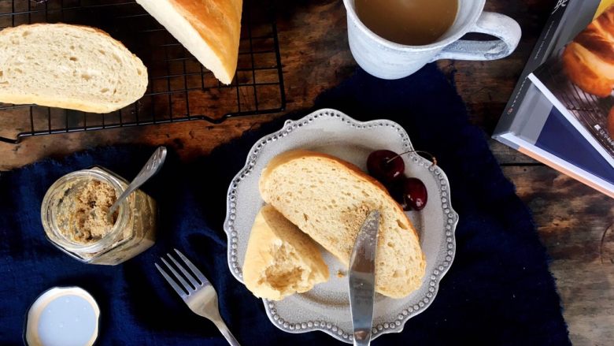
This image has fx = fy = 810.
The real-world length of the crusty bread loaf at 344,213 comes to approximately 14.8cm.
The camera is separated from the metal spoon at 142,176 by 61.4cm.
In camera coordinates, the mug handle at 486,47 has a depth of 60.7cm.
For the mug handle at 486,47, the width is 3.2cm.
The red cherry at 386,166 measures 2.5cm across.
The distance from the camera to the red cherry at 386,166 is 63.9cm.
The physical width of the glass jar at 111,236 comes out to 7.1cm.
